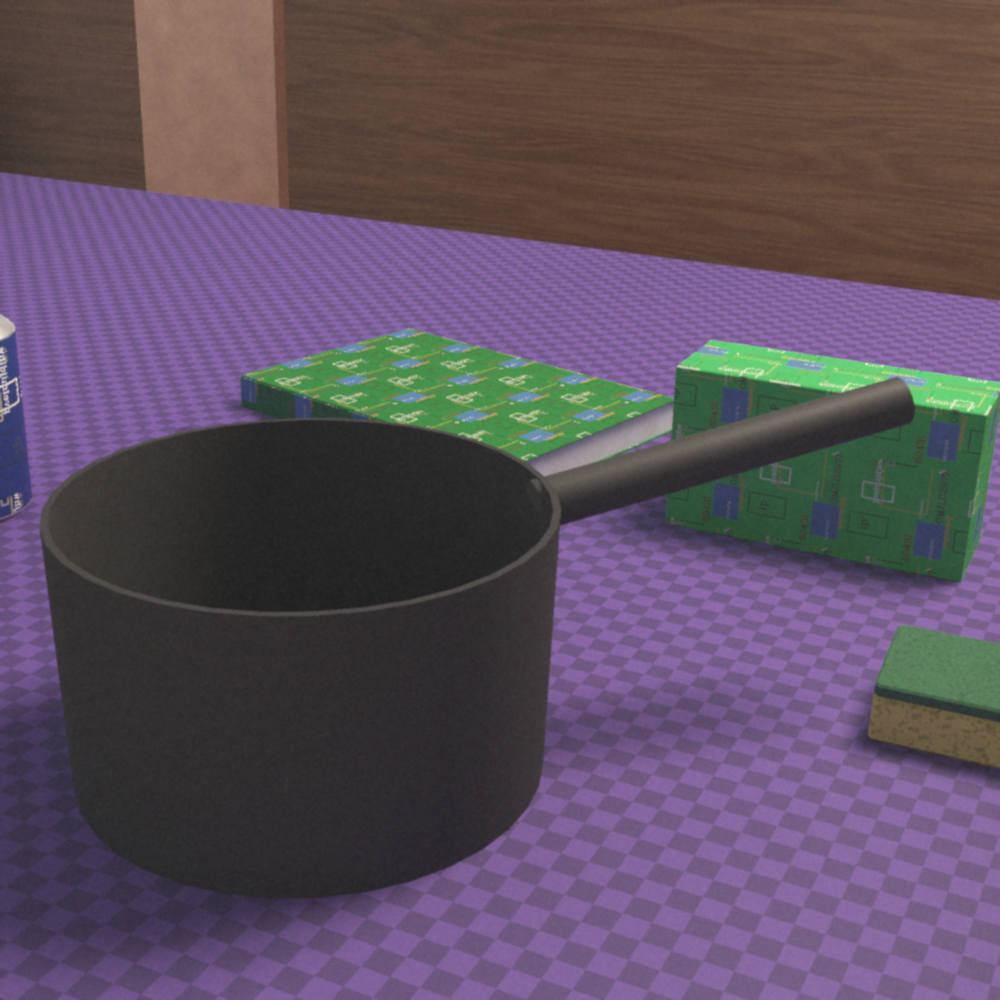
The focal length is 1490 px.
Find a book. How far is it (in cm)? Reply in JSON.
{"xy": [466, 398], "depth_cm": 99.9}
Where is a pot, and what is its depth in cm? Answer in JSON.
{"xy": [342, 695], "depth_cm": 50.5}
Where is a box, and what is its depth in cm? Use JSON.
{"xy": [850, 486], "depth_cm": 80.8}
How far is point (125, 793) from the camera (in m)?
0.541
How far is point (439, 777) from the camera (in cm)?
53.6
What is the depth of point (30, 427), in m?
0.992
